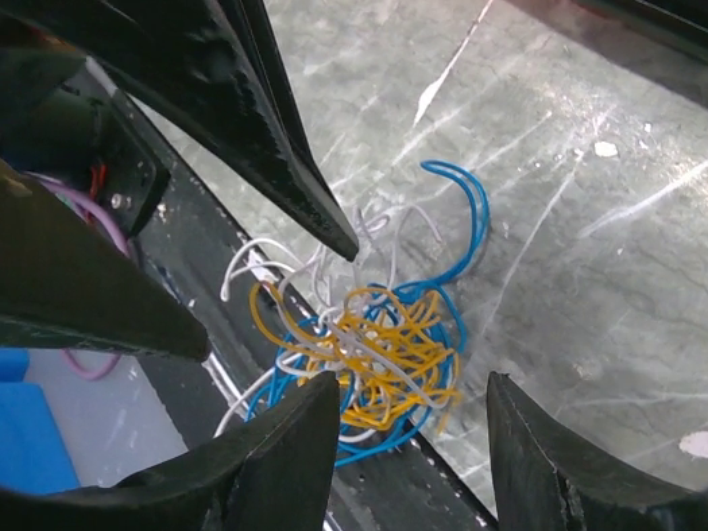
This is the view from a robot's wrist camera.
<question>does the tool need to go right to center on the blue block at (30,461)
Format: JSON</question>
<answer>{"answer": false}</answer>
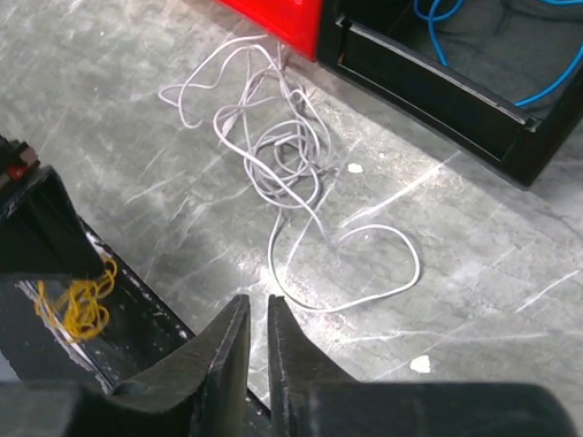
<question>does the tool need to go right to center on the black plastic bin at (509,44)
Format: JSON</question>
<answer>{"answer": true}</answer>
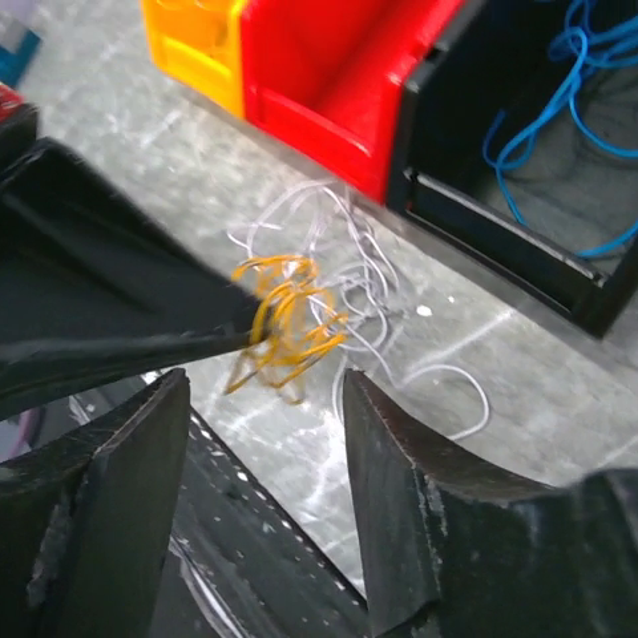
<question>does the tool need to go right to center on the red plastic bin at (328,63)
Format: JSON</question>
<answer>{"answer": true}</answer>
